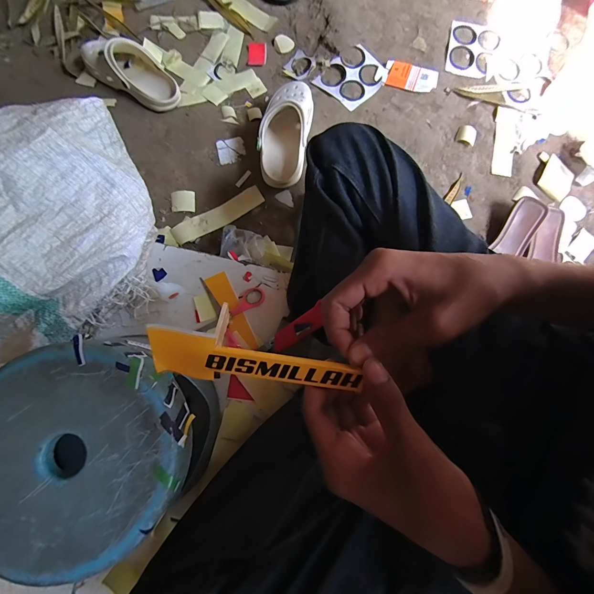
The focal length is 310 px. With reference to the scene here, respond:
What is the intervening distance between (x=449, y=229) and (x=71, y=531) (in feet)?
1.751

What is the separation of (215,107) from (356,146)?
18.39 inches

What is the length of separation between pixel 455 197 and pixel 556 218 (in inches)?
7.97

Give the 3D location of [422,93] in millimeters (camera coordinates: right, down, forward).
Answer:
(283, -458, 694)

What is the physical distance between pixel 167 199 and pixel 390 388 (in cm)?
61.7

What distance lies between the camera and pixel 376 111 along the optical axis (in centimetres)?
68.4

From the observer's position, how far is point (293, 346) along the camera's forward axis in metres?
0.451

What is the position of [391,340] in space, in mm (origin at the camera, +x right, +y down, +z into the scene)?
(65, 30, 210)

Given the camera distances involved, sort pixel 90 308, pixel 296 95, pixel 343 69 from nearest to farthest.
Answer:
pixel 90 308 → pixel 296 95 → pixel 343 69

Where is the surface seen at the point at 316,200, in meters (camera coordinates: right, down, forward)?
(0.028, -0.139, 0.443)

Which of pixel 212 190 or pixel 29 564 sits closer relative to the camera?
pixel 29 564

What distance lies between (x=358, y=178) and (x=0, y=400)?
1.563 ft

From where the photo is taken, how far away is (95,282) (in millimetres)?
416

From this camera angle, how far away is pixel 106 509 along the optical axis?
11.79 inches

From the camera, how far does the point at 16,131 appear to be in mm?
370

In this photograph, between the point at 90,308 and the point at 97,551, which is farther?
the point at 90,308

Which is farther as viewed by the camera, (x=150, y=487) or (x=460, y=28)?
(x=460, y=28)

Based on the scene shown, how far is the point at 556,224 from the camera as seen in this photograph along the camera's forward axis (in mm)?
626

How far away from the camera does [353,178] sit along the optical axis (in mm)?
414

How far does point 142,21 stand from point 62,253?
0.734 metres

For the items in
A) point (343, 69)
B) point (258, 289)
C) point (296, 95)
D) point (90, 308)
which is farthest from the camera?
point (343, 69)

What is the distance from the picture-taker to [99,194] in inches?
16.63

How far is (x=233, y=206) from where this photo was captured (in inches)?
25.39
